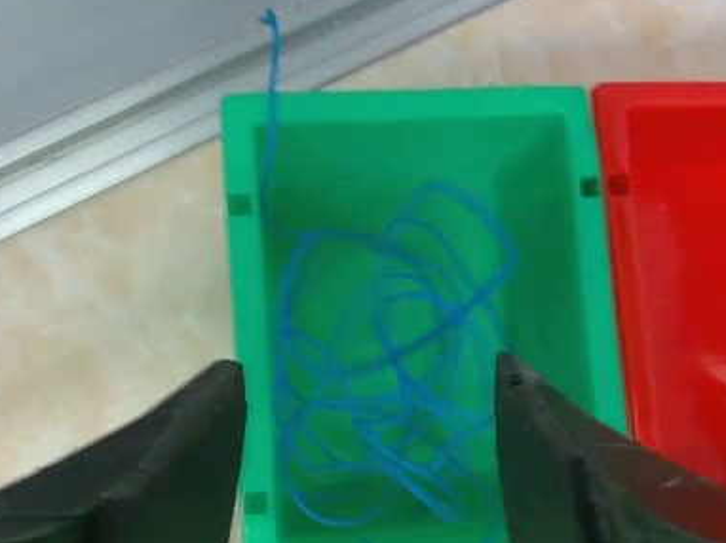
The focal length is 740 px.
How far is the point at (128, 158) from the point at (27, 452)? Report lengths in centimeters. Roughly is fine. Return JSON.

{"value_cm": 13}

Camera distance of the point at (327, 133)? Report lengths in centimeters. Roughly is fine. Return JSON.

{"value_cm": 24}

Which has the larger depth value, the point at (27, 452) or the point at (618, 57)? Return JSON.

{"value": "point at (618, 57)"}

